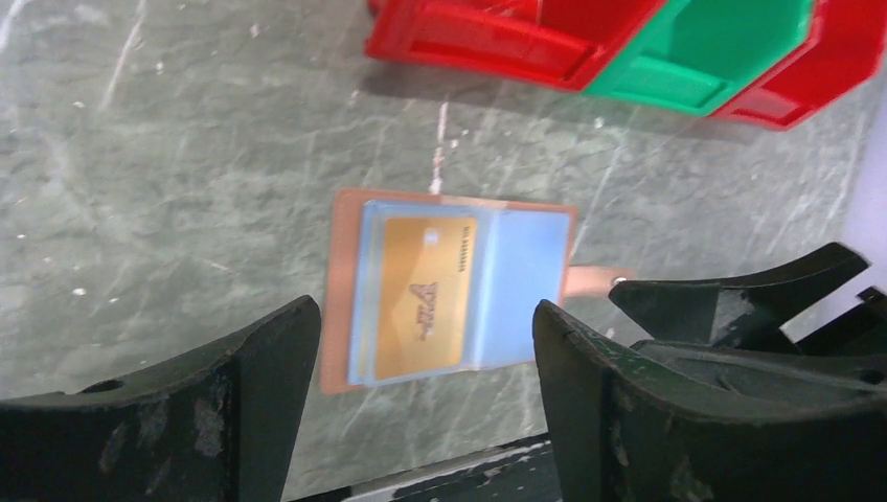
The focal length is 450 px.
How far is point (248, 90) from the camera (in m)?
0.183
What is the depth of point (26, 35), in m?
0.146
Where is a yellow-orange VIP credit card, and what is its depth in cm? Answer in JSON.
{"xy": [426, 243], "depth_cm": 23.7}
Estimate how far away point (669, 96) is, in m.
0.268
